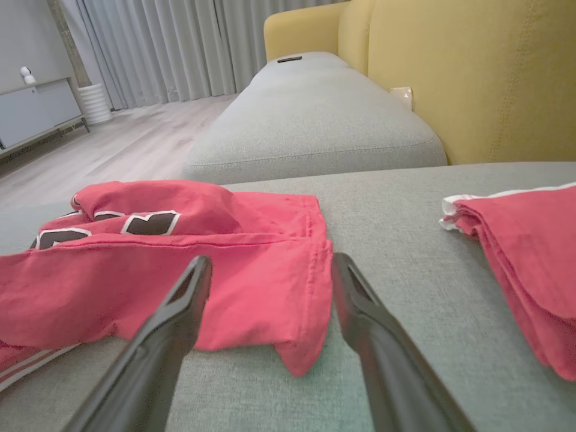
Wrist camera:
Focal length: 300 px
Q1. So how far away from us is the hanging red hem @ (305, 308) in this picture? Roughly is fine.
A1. The depth is 16 cm.

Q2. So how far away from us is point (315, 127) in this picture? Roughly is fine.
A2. The depth is 65 cm.

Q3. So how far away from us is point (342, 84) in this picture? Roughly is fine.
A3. The depth is 98 cm.

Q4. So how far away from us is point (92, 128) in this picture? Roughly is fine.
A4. The depth is 292 cm.

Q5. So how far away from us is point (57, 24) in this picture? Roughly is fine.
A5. The depth is 276 cm.

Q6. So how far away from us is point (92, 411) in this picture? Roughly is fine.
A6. The depth is 5 cm.

